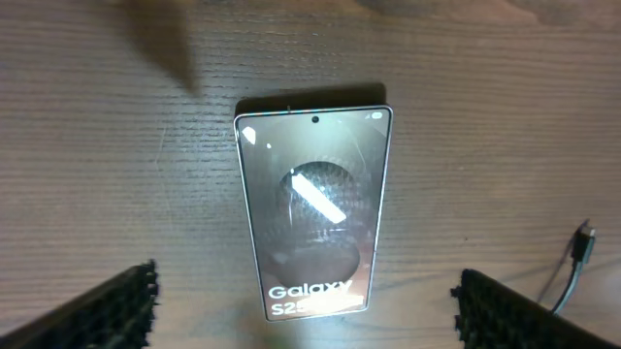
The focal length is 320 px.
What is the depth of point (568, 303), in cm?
31.1
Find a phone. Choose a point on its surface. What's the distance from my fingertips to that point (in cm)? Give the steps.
Where the fingertips would meet: pixel (309, 286), depth ≈ 9.5 cm
Phone: pixel (313, 151), depth ≈ 16.1 cm
Ahead = object depth − fingertip depth = 16.1 − 9.5 = 6.6 cm
Right of the fingertips ≈ 0.1 cm
Down from the fingertips ≈ -4.6 cm
Total distance = √(ahead² + right² + down²) = √(6.6² + 0.1² + (-4.6)²) = 8.0 cm
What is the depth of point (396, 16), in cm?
14.1
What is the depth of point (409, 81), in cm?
15.8
